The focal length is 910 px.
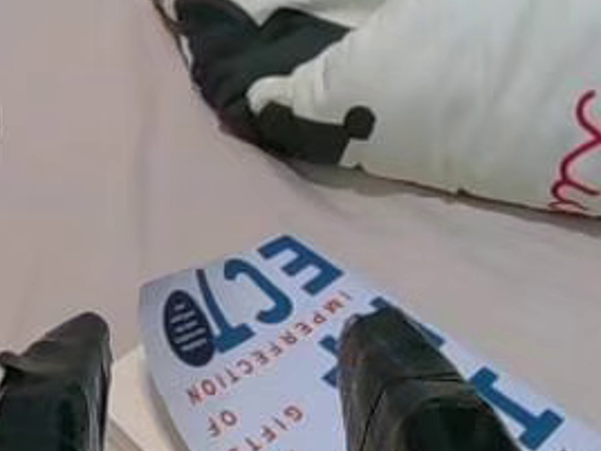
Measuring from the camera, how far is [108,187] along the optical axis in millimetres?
495

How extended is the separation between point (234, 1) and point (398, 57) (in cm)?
13.0

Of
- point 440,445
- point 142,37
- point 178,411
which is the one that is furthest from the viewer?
point 142,37

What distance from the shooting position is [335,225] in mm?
473

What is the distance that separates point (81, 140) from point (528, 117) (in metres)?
0.24

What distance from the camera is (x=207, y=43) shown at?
1.743 ft

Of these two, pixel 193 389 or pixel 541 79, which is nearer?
pixel 193 389

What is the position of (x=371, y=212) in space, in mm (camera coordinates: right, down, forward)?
(35, -7, 479)

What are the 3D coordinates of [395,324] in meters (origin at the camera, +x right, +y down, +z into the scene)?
(0.010, 0.011, 0.106)

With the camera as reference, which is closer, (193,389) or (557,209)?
(193,389)

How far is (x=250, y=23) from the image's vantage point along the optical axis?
1.724 feet

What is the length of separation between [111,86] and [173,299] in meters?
0.23

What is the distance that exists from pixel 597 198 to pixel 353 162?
0.376 ft

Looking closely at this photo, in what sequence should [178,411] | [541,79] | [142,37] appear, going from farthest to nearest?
[142,37] → [541,79] → [178,411]

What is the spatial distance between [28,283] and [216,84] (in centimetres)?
15.9

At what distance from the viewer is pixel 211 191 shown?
48.9 cm

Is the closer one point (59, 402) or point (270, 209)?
point (59, 402)

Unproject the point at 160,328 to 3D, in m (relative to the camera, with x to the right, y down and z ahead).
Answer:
(-0.056, 0.042, 0.362)

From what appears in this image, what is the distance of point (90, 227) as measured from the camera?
47.4 cm

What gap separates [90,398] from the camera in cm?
9.2

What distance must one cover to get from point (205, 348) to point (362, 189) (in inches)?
5.87

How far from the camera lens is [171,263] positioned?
17.96 inches

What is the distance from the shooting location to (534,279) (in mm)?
451
